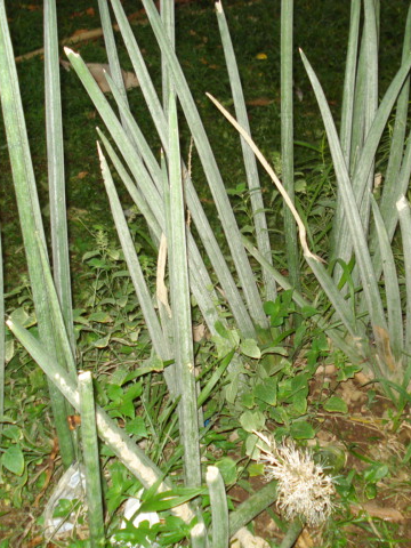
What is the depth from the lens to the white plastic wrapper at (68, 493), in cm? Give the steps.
Edge pixels: (76, 463), (54, 538)
True size across the view ≈ 18.3 cm
Apparent size = √((76 − 54)² + (538 − 463)²) = 78 px
Focal length ≈ 640 px
Distance = focal length × true size / apparent size = 640 × 18.3 / 78 = 150.2 cm
